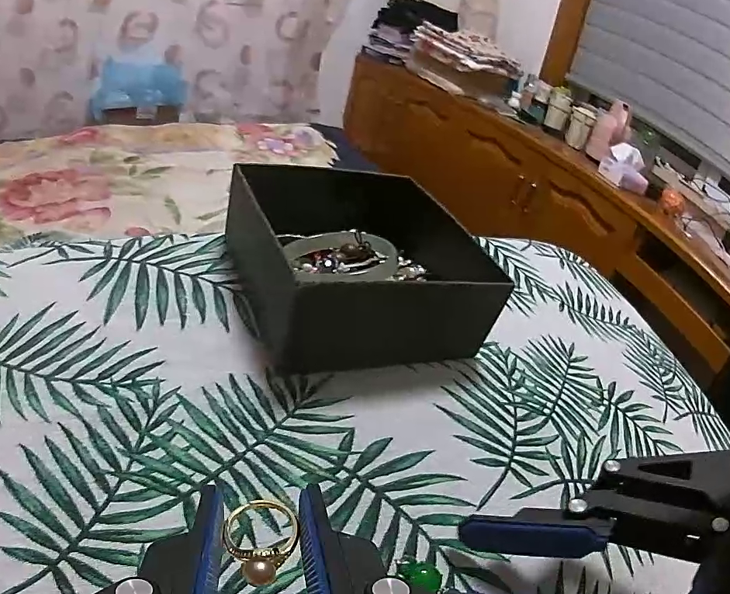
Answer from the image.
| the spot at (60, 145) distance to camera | 103.6 centimeters. |
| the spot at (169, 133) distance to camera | 120.7 centimeters. |
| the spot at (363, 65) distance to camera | 209.6 centimeters. |
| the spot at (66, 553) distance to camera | 12.3 centimeters. |
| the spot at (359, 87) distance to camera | 213.7 centimeters. |
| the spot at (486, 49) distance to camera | 166.0 centimeters. |
